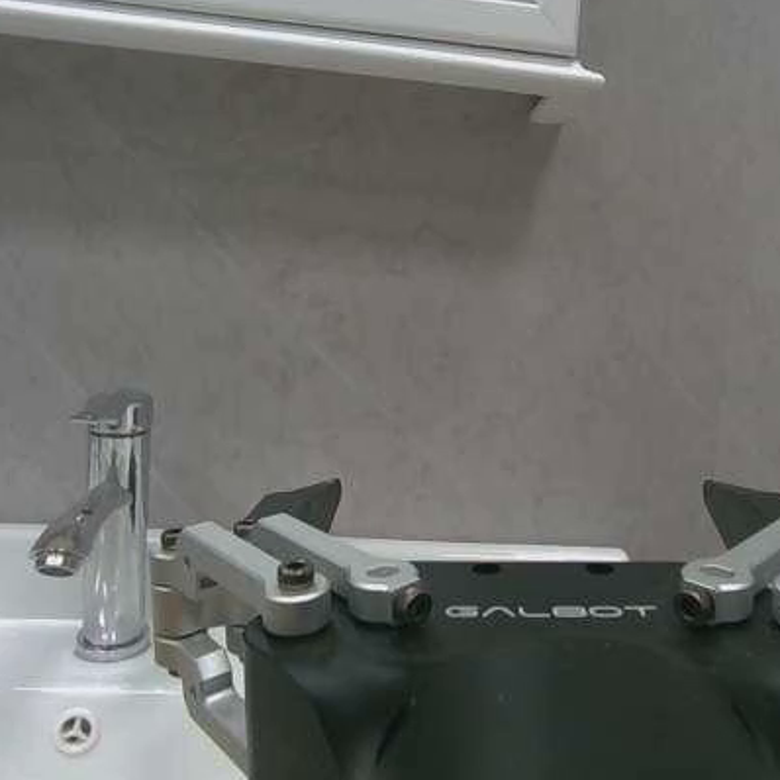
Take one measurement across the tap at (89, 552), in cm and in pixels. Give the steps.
Real size ~ 19.3 cm
Endpoints: (89, 659), (91, 398)
Size in the image = sqrt((91 - 89)**2 + (659 - 398)**2) = 261 px
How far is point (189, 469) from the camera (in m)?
0.63
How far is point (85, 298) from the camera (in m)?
0.61
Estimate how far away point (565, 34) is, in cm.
54.1
